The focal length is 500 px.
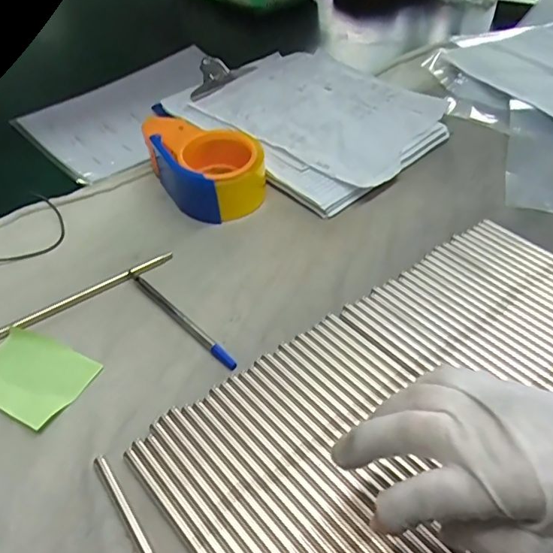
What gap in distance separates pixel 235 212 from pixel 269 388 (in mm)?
232

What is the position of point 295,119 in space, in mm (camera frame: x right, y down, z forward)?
(24, -200, 633)

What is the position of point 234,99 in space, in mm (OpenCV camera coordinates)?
(-57, -242, 682)

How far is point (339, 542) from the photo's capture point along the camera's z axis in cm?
29.0

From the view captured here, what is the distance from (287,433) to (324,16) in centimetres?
97.9

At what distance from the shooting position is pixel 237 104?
67.3 cm

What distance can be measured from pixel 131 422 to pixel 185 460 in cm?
5.3

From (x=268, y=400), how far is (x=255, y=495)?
0.225 ft

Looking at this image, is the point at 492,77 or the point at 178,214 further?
the point at 492,77

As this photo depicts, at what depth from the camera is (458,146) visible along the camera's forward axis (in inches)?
23.70

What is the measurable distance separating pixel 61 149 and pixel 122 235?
219 mm

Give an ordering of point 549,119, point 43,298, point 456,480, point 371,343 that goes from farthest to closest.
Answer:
point 549,119 → point 43,298 → point 371,343 → point 456,480

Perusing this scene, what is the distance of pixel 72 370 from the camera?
386mm

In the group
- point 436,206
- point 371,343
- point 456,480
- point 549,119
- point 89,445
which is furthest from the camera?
point 549,119

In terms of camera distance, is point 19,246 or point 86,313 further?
point 19,246

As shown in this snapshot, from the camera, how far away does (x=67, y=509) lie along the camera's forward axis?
31.5 cm

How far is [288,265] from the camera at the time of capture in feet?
1.536

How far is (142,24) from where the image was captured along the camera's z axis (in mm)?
1090

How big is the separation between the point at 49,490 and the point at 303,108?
522 mm

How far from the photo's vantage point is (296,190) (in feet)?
1.744

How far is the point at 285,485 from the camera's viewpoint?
31.5cm

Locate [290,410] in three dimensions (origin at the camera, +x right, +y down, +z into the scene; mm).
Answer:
(10, 95, 354)

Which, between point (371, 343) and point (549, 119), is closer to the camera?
point (371, 343)
